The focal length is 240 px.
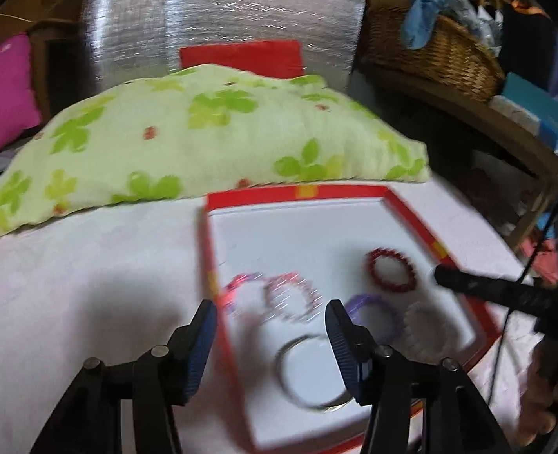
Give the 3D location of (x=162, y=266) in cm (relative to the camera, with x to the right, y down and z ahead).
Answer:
(-11.5, 3.8, 21.6)

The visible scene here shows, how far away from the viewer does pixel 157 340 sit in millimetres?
157

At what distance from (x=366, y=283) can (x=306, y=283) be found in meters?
0.06

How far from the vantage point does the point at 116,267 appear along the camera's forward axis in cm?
20.3

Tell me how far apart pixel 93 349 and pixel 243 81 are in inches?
21.15

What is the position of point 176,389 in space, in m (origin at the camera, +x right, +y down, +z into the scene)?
(-0.033, 0.052, 0.059)

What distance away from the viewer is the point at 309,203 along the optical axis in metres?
0.31

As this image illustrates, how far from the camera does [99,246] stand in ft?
0.72

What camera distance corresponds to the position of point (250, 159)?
311mm

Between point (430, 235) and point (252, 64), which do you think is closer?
point (430, 235)

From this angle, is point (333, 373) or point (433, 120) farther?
point (433, 120)

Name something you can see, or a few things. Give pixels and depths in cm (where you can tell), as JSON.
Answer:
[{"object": "wicker basket", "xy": [433, 53]}, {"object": "soft leaf-print pillow", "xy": [191, 139], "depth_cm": 27.9}, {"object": "thin metal bangle", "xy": [308, 374]}]

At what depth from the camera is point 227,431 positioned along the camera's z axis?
0.377ft

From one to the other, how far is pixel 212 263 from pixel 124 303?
9.2 centimetres

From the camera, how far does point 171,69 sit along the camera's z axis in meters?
0.64

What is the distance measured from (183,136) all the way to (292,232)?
184 mm

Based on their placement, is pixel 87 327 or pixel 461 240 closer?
pixel 87 327

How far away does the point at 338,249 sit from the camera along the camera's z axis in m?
0.25
